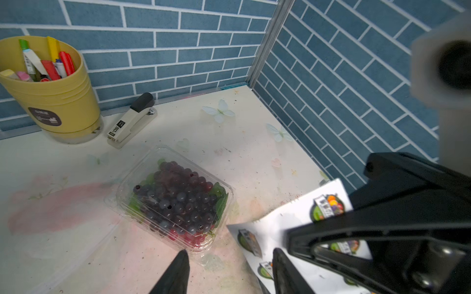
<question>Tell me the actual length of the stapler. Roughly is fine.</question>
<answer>15 cm</answer>
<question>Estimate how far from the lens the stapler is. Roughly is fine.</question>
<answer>40 cm</answer>
